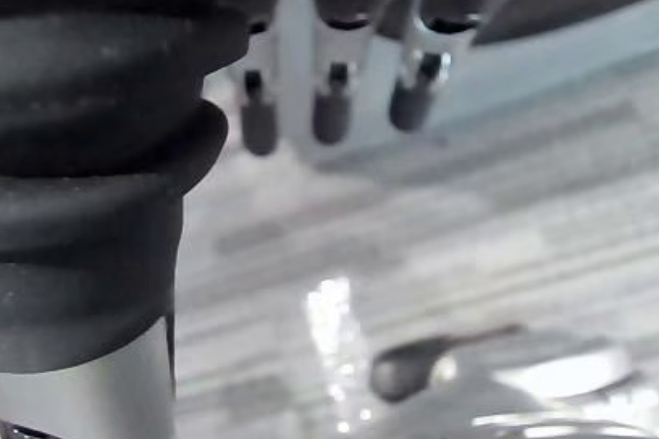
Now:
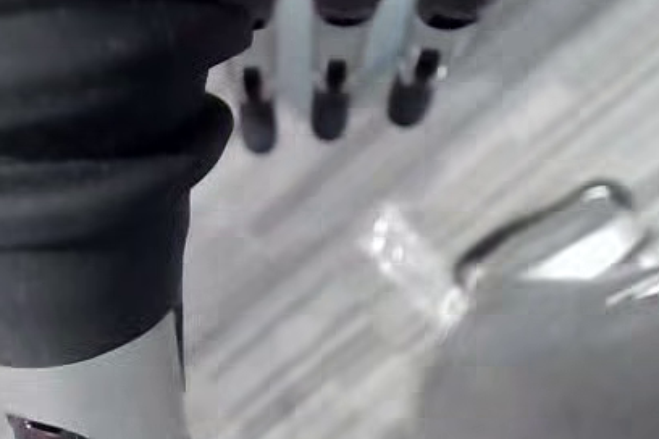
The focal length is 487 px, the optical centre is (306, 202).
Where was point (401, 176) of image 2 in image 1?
[363, 255]
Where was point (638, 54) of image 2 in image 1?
[626, 235]
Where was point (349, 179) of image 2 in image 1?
[316, 238]
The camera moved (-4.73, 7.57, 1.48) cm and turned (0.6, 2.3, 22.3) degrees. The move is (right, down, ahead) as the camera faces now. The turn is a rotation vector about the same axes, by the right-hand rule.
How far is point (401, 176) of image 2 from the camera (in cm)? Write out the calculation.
In image 1: (363, 255)
Lens distortion: small
With the camera's turn undone = (363, 255) rotated by (-0.6, -2.3, -22.3) degrees = (361, 238)
Disparity in y = 238 - 176 = 62 px
Pixels from centre = 238 - 202 = 36 px
Depth = (focal length * move down - pixels from centre * move ahead) / disparity = (487 * 7.57 - 36 * 1.48) / 62 = (3686.59 - 53.28) / 62 = 3633.31 / 62 = 58.6 cm
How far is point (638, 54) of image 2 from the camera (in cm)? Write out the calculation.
In image 1: (626, 235)
Lens distortion: small
With the camera's turn undone = (626, 235) rotated by (-0.6, -2.3, -22.3) degrees = (589, 122)
Disparity in y = 122 - 54 = 68 px
Pixels from centre = 122 - 202 = -80 px
Depth = (focal length * move down - pixels from centre * move ahead) / disparity = (487 * 7.57 - (-80) * 1.48) / 68 = (3686.59 - (-118.4)) / 68 = 3804.99 / 68 = 56.0 cm
